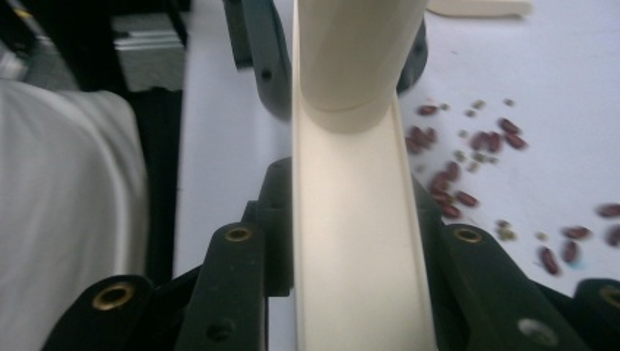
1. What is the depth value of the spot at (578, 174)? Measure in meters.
0.212 m
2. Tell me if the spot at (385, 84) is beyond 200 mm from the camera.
no
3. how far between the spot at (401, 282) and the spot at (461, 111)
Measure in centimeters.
20.4 cm
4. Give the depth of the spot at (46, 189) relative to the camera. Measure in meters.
0.176 m
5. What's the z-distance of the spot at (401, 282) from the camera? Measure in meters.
0.070 m
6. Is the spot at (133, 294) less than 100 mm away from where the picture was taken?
yes
